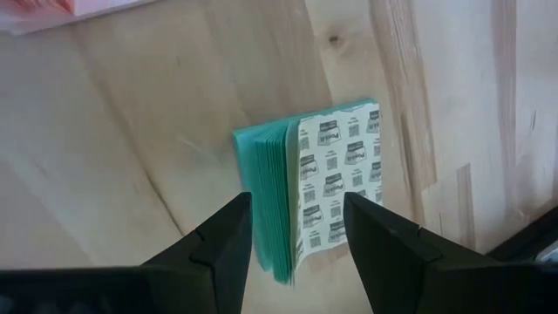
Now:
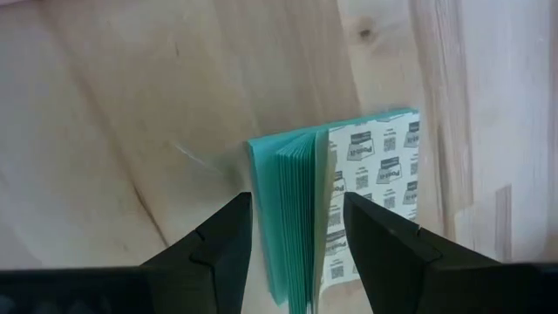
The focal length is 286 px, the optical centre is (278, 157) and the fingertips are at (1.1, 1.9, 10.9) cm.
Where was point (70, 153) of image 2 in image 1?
[94, 147]
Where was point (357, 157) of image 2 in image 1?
[326, 142]
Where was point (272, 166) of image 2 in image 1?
[252, 151]
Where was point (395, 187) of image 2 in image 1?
[361, 167]
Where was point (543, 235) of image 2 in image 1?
[502, 208]
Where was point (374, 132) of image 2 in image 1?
[339, 120]
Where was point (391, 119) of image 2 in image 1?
[353, 109]
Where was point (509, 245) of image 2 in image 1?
[472, 217]
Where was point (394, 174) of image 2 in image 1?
[360, 155]
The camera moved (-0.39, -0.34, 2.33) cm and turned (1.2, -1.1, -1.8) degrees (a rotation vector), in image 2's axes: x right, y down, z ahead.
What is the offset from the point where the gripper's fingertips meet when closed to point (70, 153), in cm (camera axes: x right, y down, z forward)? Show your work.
Match in image 1: (94, 147)
Lens distortion: small
Without the rotation = (94, 147) rotated by (-1.2, 1.1, 1.8) degrees = (102, 147)
Disparity in x = 102 − 70 = 32 px
Pixels from centre = 102 − 278 = -176 px
Depth = (focal length × move right − pixels from centre × move ahead) / disparity = (286 × (-0.39) − (-176) × 2.33) / 32 = (-111.54 − (-410.08)) / 32 = 298.54 / 32 = 9.3 cm
Right of the camera = (x − centre x) × depth / focal length = (70 − 278) × 9.3 / 286 = -6.8 cm
Down from the camera = (y − centre y) × depth / focal length = (153 − 157) × 9.3 / 286 = -0.1 cm
From the fingertips = (right, down, depth) − fingertips = (-6.8, -0.1, 9.3) − (1.1, 1.9, 10.9) = (-7.9, -2.0, -1.6) cm
Between the fingers? no
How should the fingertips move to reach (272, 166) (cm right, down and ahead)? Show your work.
Match in image 1: (252, 151)
Lens distortion: small, but there's too little parallax to triangulate reliably
Estimated depth ≈ 10.8 cm
Right of the camera = (x − centre x) × depth / focal length = (272 − 278) × 10.8 / 286 = -0.2 cm
Down from the camera = (y − centre y) × depth / focal length = (166 − 157) × 10.8 / 286 = 0.3 cm
From the fingertips = (right, down, depth) − fingertips = (-0.2, 0.3, 10.8) − (1.1, 1.9, 10.9) = (-1.3, -1.6, -0.1) cm
Between the fingers? maybe
